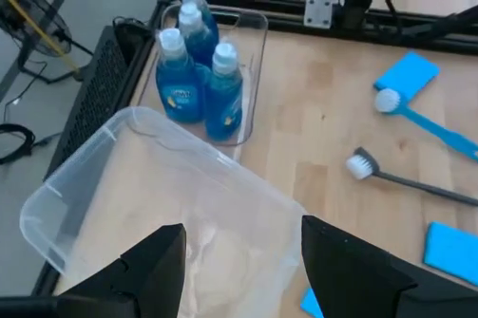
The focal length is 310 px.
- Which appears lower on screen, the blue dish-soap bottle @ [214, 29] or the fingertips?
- the fingertips
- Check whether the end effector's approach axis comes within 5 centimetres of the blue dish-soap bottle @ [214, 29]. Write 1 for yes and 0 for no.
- 0
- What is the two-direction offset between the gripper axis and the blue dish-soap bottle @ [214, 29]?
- left 0.7 centimetres; up 10.1 centimetres
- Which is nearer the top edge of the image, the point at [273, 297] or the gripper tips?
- the gripper tips
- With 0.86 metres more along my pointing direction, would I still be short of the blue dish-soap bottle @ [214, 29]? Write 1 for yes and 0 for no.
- 0
